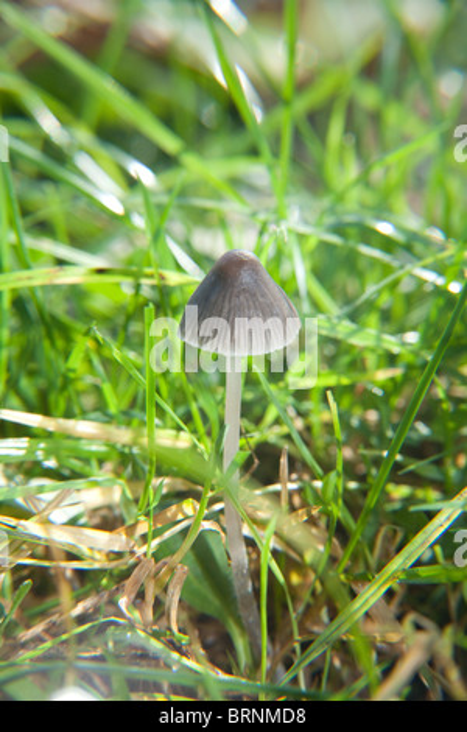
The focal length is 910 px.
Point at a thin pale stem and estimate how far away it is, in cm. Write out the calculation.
Location: (234, 516)
Edges: (231, 363), (256, 659)
Span in the image = √((256 − 231)² + (659 − 363)²) = 297 px
Physical span ≈ 5.1 cm
Distance = focal length × physical span / span in the image = 910 × 5.1 / 297 = 15.6 cm
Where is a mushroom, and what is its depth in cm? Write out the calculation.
Location: (238, 334)
Edges: (235, 249), (254, 658)
Span in the image = √((254 − 235)² + (658 − 249)²) = 409 px
Physical span ≈ 6.7 cm
Distance = focal length × physical span / span in the image = 910 × 6.7 / 409 = 14.9 cm
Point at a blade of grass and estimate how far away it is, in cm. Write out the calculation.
Location: (148, 416)
Edges: (148, 544), (151, 304)
Span in the image = √((151 − 148)² + (544 − 304)²) = 240 px
Physical span ≈ 4.2 cm
Distance = focal length × physical span / span in the image = 910 × 4.2 / 240 = 15.9 cm
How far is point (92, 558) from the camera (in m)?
0.16
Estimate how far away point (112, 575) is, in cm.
16.1
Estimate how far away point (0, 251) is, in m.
0.19
